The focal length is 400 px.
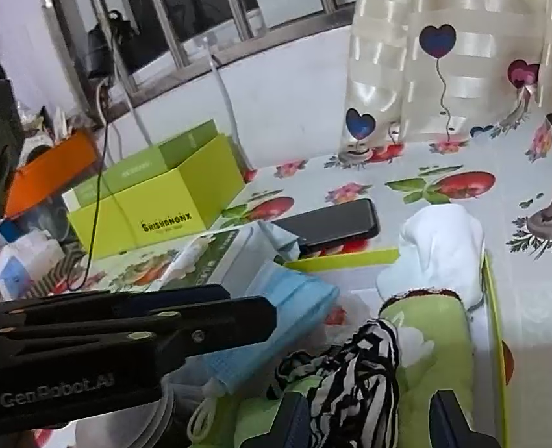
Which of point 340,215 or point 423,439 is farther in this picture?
point 340,215

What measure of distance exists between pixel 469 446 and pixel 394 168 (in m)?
0.462

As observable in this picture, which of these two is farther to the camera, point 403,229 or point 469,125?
point 469,125

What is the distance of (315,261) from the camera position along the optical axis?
0.301 metres

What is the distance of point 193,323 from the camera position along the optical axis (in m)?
0.139

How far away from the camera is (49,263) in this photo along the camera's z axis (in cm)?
68.1

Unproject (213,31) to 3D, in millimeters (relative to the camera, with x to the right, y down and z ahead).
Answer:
(-130, -355, 674)

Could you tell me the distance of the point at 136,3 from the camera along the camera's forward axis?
2.303ft

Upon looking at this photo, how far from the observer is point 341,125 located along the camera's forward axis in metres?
0.587

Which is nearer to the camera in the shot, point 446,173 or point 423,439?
point 423,439

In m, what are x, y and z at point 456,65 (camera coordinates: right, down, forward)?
(0.208, -0.206, 0.434)

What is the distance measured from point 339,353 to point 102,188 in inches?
19.13

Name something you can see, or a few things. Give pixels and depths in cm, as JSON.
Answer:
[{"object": "striped cloth", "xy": [354, 430], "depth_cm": 13.7}, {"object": "white sock", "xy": [442, 248], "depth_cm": 22.2}]

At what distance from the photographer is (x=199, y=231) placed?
21.65 inches

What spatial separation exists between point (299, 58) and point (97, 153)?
50.0cm

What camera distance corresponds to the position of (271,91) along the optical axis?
606mm

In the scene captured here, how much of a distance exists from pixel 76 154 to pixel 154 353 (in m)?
0.792

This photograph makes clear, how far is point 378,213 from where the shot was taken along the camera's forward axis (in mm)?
408
